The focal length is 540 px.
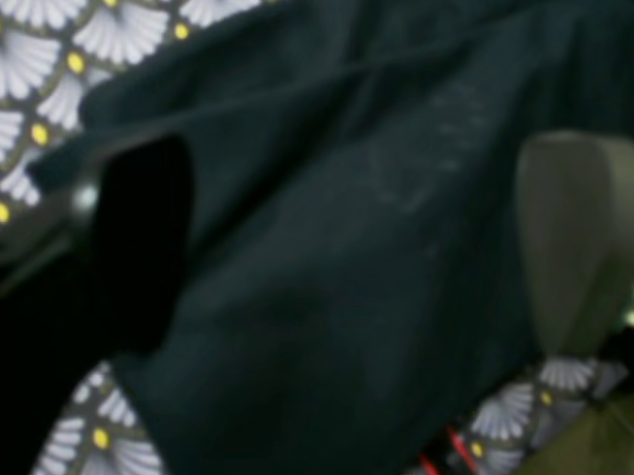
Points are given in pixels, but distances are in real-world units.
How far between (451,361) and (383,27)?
0.439 feet

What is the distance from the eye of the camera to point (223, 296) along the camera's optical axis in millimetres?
173

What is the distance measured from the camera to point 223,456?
0.175m

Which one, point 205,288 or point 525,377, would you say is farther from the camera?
point 525,377

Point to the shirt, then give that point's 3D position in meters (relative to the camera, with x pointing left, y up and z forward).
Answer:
(350,138), at (-0.012, 0.035, 0.188)

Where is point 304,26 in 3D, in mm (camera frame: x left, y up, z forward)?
(5, 83, 205)

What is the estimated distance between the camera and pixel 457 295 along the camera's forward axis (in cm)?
19.3

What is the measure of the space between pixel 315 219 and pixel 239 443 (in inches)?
2.96

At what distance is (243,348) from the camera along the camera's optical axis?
17.4 centimetres

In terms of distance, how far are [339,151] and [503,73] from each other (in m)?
0.071

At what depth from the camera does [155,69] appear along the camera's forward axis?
180mm

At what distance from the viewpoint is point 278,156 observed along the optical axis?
0.176 meters

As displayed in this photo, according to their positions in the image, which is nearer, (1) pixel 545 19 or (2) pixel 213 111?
(2) pixel 213 111

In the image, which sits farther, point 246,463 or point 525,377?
point 525,377

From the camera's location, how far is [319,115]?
181mm

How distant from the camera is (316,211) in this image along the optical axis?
18.1cm

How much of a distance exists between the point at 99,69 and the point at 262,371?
117 millimetres

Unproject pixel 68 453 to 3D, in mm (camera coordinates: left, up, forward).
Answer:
(77, -67, 178)
